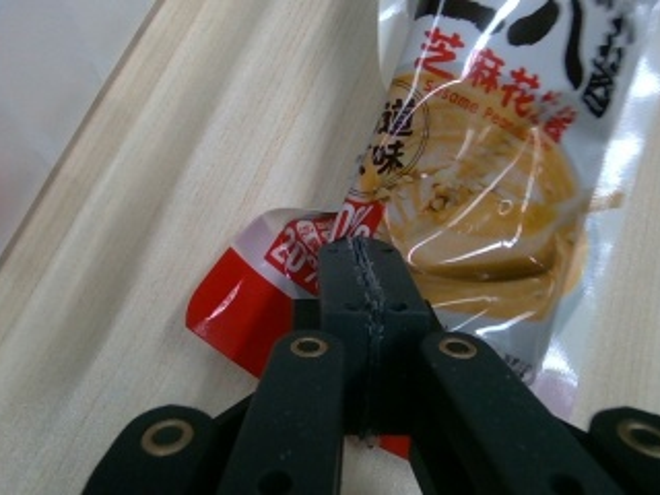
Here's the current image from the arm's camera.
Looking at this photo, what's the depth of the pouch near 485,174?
It's 9.4 centimetres away.
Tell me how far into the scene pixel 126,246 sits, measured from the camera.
11.2 centimetres, roughly.
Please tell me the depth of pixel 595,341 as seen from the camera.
It's 12.2 centimetres away.
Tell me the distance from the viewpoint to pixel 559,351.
Estimated at 11.7 centimetres.
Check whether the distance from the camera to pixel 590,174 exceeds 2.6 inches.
Yep
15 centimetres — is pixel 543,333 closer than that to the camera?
Yep
